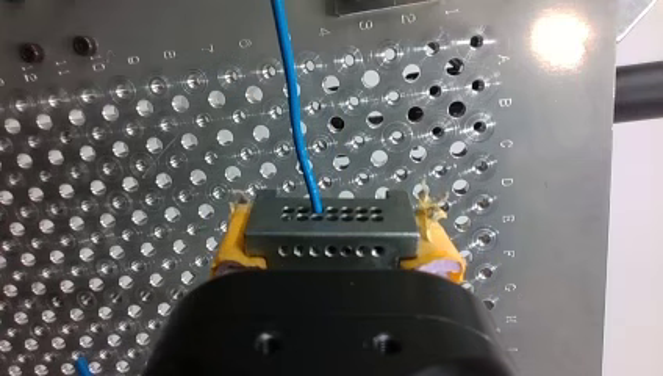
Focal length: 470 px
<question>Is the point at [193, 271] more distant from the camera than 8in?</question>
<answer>Yes</answer>
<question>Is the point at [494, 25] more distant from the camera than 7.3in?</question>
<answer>Yes</answer>
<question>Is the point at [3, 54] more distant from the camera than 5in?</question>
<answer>Yes</answer>
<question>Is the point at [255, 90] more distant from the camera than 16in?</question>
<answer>No</answer>
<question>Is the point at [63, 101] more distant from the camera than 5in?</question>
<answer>Yes</answer>
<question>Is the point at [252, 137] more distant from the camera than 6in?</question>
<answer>Yes</answer>
